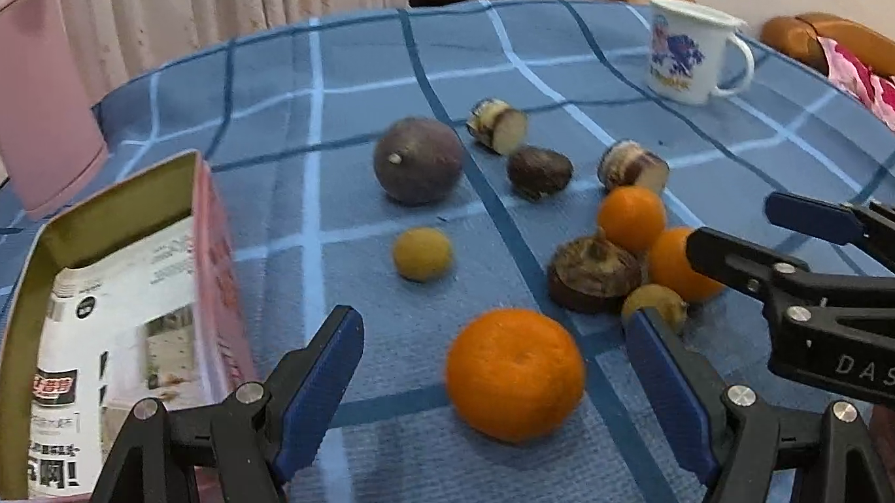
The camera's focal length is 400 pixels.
Q: Which item is bigger in physical size, the purple round fruit at pixel 418,161 or the lone small yellow fruit at pixel 422,254?
A: the purple round fruit
Q: in the image, relative to the lone small yellow fruit at pixel 422,254, is the open pink box at pixel 218,277 left or right?
A: left
Q: Which is it in the photo: is the purple round fruit at pixel 418,161 to the left or to the right of the open pink box at pixel 218,277?
A: right
Q: To reach the lone small yellow fruit at pixel 422,254, which vertical direction in the picture must the purple round fruit at pixel 418,161 travel?
A: down
